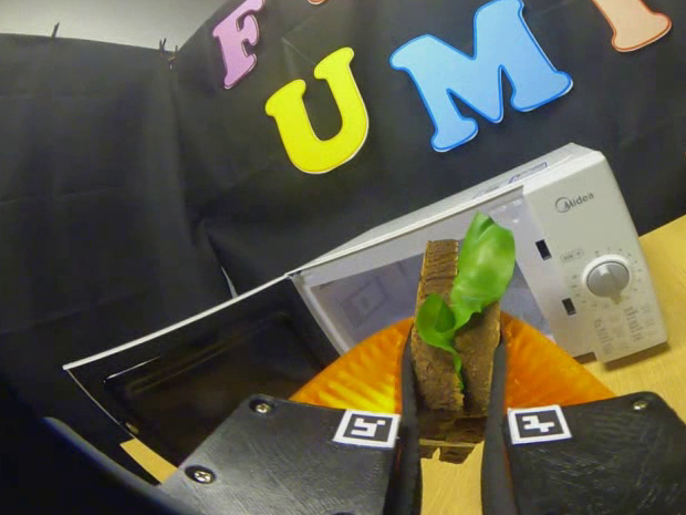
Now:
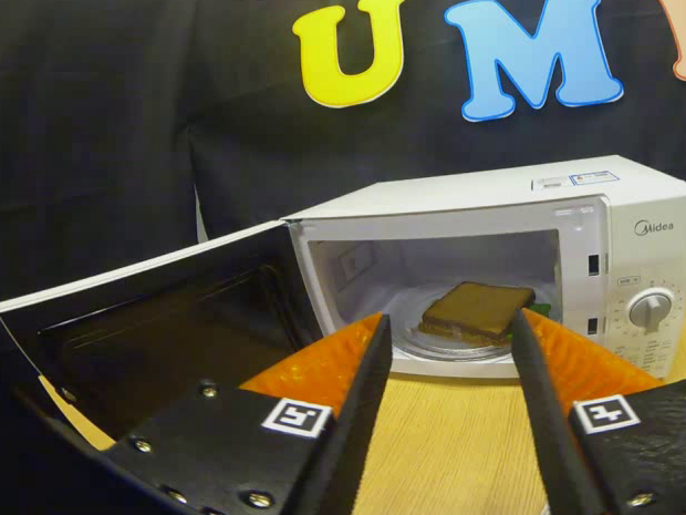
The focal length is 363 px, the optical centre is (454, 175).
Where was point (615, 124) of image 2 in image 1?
[574, 114]
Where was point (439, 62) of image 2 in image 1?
[399, 106]
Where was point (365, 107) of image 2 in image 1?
[348, 166]
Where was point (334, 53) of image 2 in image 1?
[307, 124]
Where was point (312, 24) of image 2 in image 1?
[281, 102]
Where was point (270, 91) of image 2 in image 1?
[263, 172]
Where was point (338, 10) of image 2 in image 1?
[299, 83]
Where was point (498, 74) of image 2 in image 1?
[453, 102]
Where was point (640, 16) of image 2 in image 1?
[565, 5]
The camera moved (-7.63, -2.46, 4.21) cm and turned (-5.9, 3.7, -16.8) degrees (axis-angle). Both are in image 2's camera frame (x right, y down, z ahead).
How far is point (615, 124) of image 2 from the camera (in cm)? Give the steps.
In image 1: (574, 114)
Lens distortion: too large to triangulate
Depth by eye ≈ 65.6 cm
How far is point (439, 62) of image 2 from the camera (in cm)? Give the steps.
In image 1: (399, 106)
Lens distortion: too large to triangulate
Depth by eye ≈ 75.0 cm
